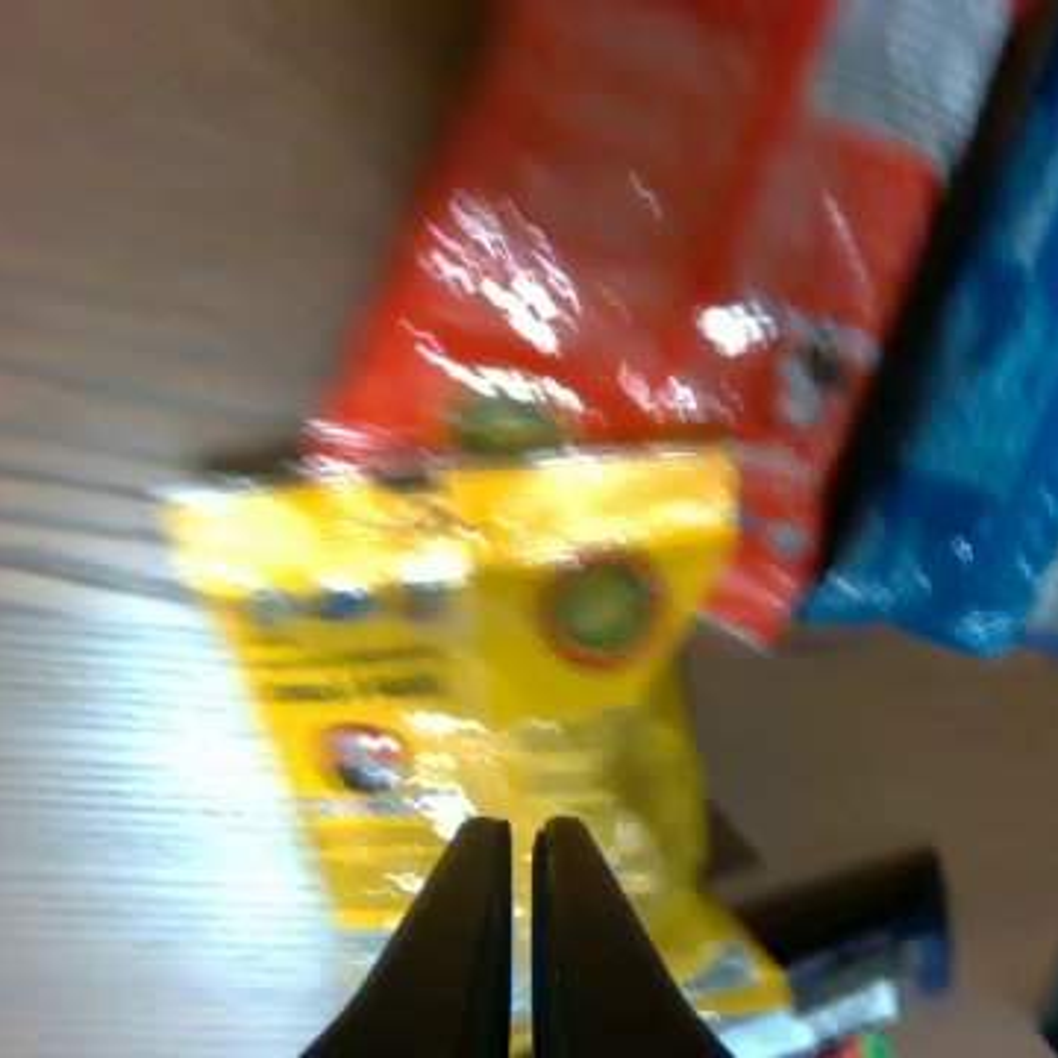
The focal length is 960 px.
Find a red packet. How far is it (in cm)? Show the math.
Position in the image: (642, 292)
Edges: (450, 135), (890, 323)
Size in the image = sqrt((890 - 450)**2 + (323 - 135)**2) = 478 px
Real size ~ 9.2 cm
Distance = focal length * real size / size in the image = 960 * 9.2 / 478 = 18.5 cm
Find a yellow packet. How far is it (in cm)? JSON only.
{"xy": [454, 612], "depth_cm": 19.8}
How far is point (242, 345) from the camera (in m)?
0.200
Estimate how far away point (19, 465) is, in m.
0.200
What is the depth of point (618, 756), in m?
0.199
